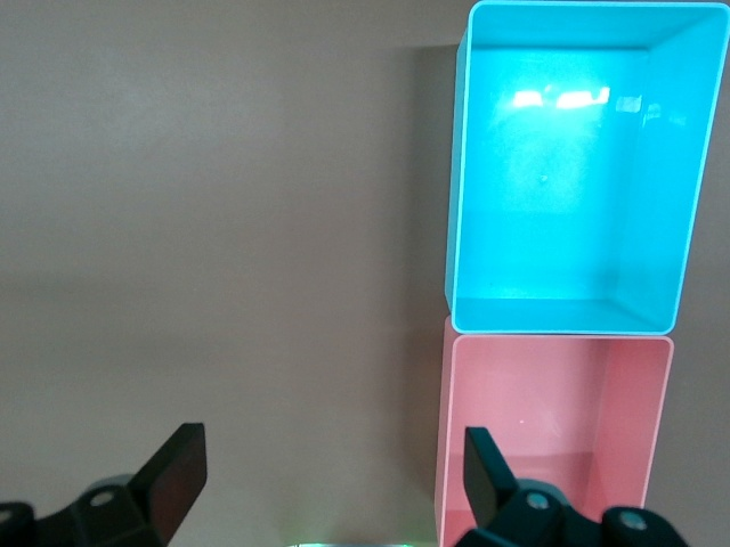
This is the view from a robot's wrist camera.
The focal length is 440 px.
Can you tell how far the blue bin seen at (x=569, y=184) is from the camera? Roughly 530mm from the viewpoint.
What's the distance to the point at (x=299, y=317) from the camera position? I'd estimate 566mm.
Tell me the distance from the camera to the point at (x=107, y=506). About 103mm from the camera.
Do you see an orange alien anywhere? No.
